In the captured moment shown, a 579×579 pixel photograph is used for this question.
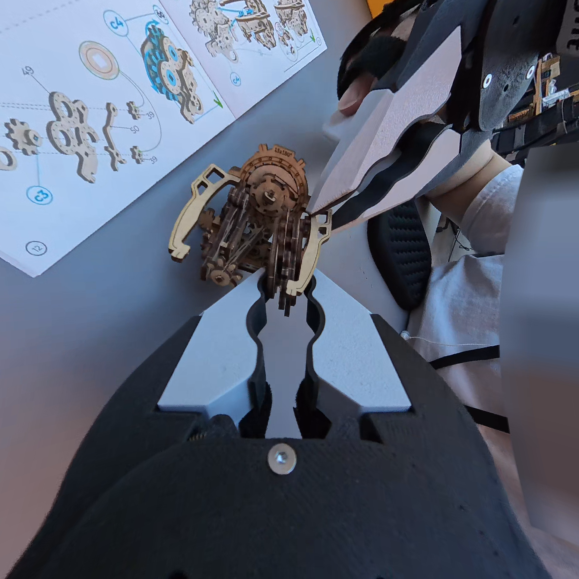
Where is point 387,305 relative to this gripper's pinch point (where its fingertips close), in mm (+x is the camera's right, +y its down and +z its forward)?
(139, 37, 190)

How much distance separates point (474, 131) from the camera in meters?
0.152

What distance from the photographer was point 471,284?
0.333 metres

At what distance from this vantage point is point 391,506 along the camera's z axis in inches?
1.72

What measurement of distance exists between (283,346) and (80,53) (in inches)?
8.20

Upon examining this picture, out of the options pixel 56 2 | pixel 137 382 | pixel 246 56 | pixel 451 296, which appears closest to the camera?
pixel 137 382

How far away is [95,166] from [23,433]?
126 mm

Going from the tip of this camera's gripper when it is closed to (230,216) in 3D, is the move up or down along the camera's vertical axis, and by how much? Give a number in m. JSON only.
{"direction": "up", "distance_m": 0.023}

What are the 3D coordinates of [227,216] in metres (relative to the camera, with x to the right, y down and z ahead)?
(-0.031, -0.037, 0.123)

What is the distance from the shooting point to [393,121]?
11.9 cm

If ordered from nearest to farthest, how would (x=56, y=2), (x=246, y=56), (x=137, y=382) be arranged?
1. (x=137, y=382)
2. (x=56, y=2)
3. (x=246, y=56)

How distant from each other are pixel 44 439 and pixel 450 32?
25.9 centimetres

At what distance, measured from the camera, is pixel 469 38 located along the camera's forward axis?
115mm

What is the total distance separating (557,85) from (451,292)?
5379mm

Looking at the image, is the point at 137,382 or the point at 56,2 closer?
the point at 137,382

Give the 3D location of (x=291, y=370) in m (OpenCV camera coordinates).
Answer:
(0.001, 0.072, 0.217)

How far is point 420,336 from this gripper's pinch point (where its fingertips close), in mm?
277

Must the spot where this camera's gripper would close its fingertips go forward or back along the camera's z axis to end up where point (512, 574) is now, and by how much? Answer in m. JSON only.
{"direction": "back", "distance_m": 0.116}

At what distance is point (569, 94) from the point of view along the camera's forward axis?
3.025 metres

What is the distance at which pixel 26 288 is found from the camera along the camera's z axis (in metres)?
0.106

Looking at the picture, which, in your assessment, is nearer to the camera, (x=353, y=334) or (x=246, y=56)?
(x=353, y=334)

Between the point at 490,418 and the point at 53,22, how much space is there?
446 mm

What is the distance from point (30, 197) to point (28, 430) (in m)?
0.102

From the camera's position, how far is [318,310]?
0.099 metres

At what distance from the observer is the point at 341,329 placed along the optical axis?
3.46 inches

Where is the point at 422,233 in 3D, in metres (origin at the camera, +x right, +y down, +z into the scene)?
(0.205, -0.087, 0.377)
